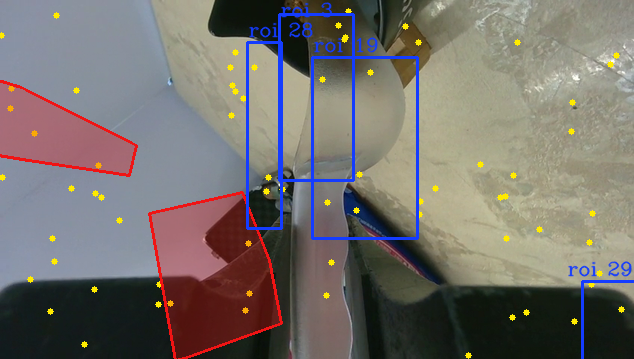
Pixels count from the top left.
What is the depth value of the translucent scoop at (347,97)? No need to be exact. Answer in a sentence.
The camera sees the translucent scoop at (347,97) at a depth of 5 in.

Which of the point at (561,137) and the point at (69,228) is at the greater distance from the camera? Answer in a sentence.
Of the point at (561,137) and the point at (69,228), the one with the larger depth is the point at (69,228).

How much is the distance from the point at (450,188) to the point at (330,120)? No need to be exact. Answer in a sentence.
Measured point to point, the point at (450,188) and the point at (330,120) are 9 in apart.

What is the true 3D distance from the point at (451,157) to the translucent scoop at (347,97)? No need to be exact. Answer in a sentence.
Taking depth into account, the point at (451,157) and the translucent scoop at (347,97) are 7 in apart.

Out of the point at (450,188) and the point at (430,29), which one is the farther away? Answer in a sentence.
Depth comparison of the point at (450,188) and the point at (430,29): the farther is the point at (450,188).

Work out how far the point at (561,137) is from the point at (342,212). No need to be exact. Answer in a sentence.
Between the point at (561,137) and the point at (342,212), the distance is 6 in.

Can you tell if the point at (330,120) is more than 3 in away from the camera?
yes

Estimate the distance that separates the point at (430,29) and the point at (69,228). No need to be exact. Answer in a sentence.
Measured in 3D, the distance from the point at (430,29) to the point at (69,228) is 38 in.

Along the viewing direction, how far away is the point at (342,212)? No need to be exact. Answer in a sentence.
In this image, the depth of the point at (342,212) is roughly 5 in.

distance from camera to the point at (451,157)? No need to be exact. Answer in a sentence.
The distance between the camera and the point at (451,157) comes out to 11 in.

